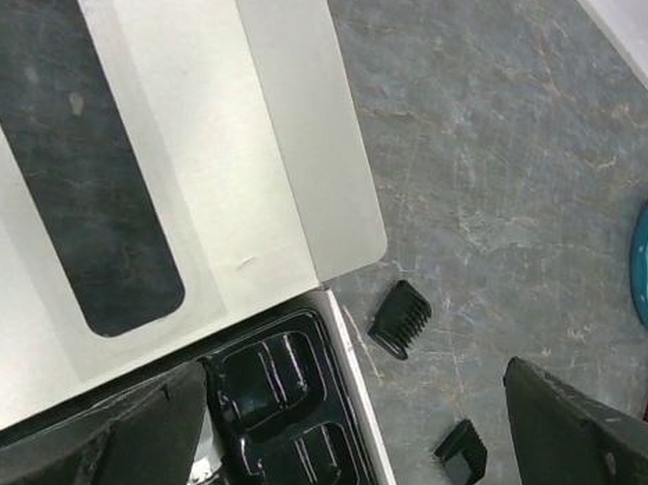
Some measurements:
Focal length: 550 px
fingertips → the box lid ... 0.185 m
